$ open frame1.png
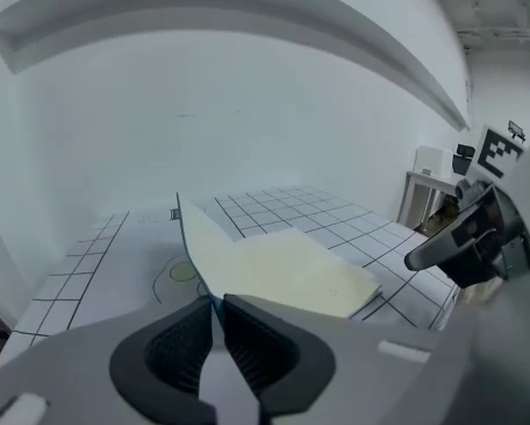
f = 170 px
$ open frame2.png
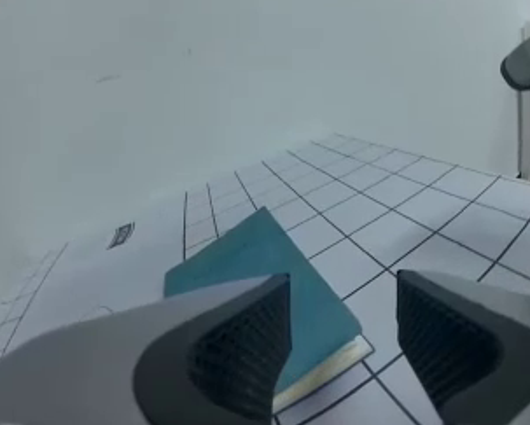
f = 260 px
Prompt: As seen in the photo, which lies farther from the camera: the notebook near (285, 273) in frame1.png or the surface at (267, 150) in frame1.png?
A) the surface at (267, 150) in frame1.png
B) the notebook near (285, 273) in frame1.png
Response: A

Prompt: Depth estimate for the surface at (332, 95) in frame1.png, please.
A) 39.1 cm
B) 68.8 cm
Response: B

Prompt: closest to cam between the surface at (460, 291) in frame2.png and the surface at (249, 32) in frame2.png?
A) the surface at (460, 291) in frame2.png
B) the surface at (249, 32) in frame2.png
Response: A

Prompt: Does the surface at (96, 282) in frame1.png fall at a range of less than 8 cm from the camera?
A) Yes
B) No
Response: B

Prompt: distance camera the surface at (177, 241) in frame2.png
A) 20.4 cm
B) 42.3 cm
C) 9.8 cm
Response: B

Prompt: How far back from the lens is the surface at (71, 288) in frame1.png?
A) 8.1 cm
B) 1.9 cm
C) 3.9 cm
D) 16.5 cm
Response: D

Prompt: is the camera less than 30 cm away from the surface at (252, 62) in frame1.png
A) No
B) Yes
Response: A

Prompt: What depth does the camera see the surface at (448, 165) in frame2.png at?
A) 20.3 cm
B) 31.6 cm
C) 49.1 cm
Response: B

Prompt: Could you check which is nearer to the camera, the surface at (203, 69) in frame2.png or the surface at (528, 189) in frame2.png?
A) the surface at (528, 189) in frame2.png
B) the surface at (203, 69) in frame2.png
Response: A

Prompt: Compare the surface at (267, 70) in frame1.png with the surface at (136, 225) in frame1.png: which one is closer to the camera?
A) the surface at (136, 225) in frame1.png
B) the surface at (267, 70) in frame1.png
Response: A

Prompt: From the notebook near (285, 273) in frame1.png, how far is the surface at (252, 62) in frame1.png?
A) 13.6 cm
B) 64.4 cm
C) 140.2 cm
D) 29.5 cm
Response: B

